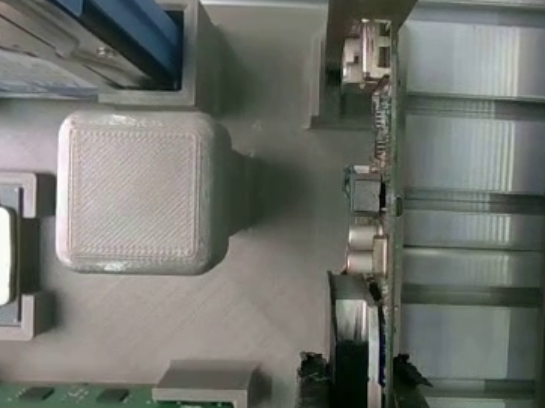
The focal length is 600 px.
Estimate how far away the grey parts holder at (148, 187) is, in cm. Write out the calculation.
True span ≈ 2.8 cm
Edges: (146, 272), (151, 111)
Span in pixels = √((151 - 146)² + (272 - 111)²) = 161 px
Depth = focal length · true span / span in pixels = 600 · 2.8 / 161 = 10.4 cm
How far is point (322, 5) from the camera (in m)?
0.25
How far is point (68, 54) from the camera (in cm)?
15.9
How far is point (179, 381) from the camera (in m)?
0.23
